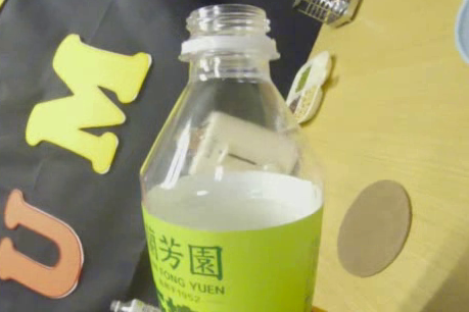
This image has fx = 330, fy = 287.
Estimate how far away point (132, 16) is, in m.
0.701
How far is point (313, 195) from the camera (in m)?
0.098
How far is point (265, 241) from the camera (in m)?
0.090
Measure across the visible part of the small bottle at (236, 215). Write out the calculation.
True size ≈ 5.4 cm
Edge pixels: (143, 215), (321, 215)
Size in the image = 321 − 143 = 178 px
